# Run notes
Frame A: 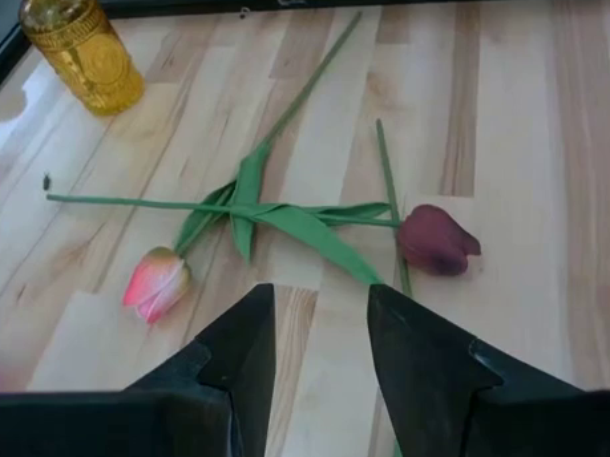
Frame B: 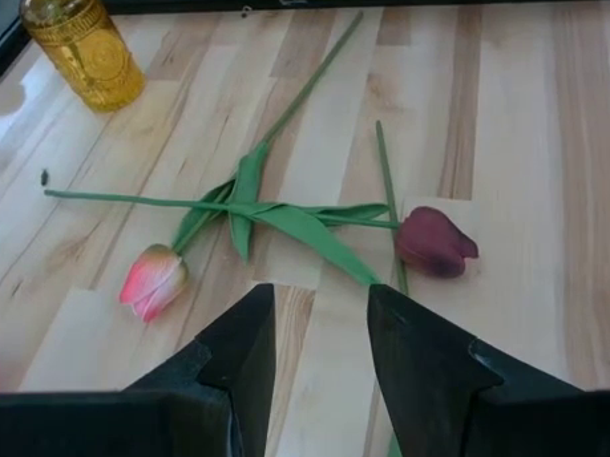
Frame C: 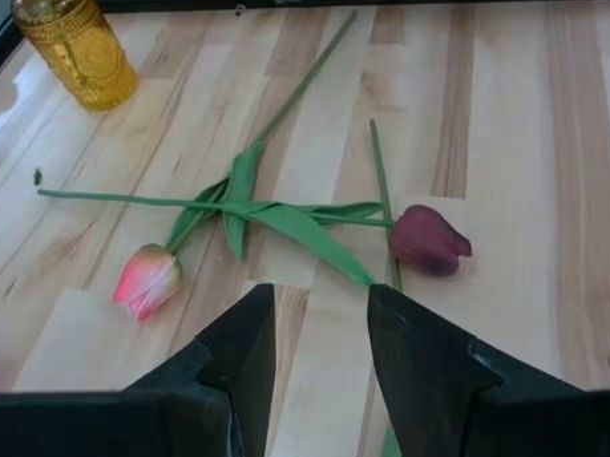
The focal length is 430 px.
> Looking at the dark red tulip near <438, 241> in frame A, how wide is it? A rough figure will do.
I'd put it at 4 centimetres.
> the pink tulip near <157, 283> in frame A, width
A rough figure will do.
Best guess: 3 centimetres.
